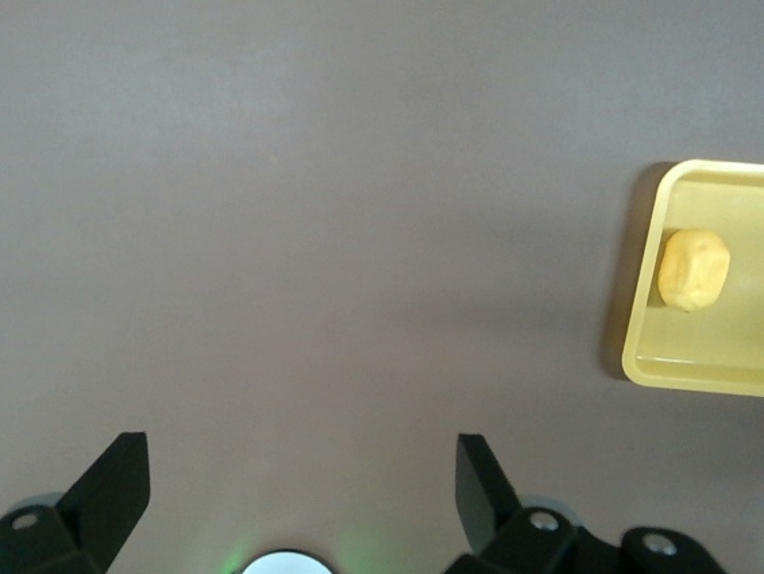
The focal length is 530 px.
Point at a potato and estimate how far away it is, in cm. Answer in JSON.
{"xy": [691, 270], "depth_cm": 55.2}
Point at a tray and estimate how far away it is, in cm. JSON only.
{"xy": [697, 372], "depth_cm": 61.1}
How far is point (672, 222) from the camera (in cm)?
58.2
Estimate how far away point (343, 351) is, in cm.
63.4
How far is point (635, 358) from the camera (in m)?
0.600
